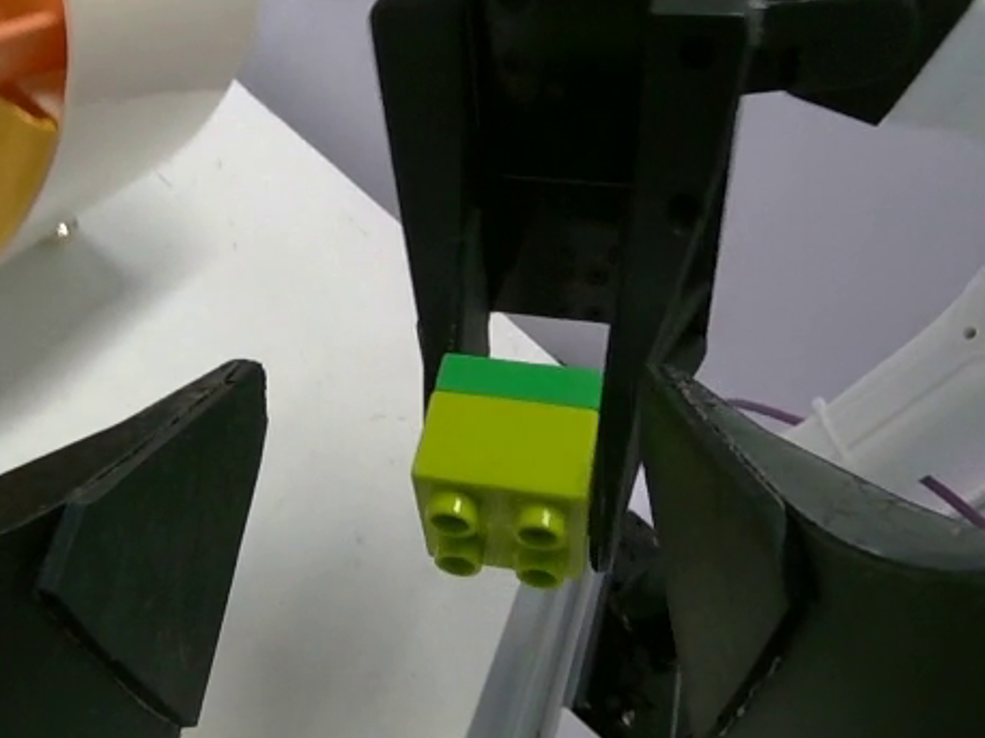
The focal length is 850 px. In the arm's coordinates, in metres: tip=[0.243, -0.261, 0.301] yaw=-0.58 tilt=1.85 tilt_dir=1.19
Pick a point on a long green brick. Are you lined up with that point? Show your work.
Long green brick: pixel (478, 375)
Where the gripper would land if it went straight down: below the image
Error right in the image ≈ 0.009 m
Error up in the image ≈ 0.013 m
Image right, in the arm's axes = (cos(yaw), sin(yaw)) = (cos(-0.58), sin(-0.58)) = (0.836, -0.548)
Image up, in the arm's axes = (-sin(yaw), cos(yaw)) = (0.548, 0.836)
Move = error right × image right + error up × image up = 0.009 × (0.836, -0.548) + 0.013 × (0.548, 0.836) = (0.015, 0.006) m
New position = tip + move = (0.243, -0.261) + (0.015, 0.006) = (0.258, -0.255) m
Distance to move = √(0.015² + 0.006²) = 0.016 m
Lined up (within 0.02 m)? 0.016 < 0.02, so yes
